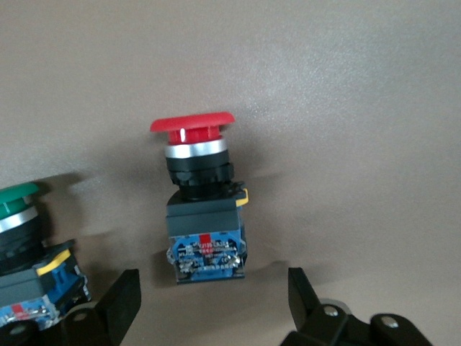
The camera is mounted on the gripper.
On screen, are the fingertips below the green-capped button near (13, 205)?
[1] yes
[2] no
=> [1]
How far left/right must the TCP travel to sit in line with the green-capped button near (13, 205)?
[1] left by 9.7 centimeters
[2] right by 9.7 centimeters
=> [1]
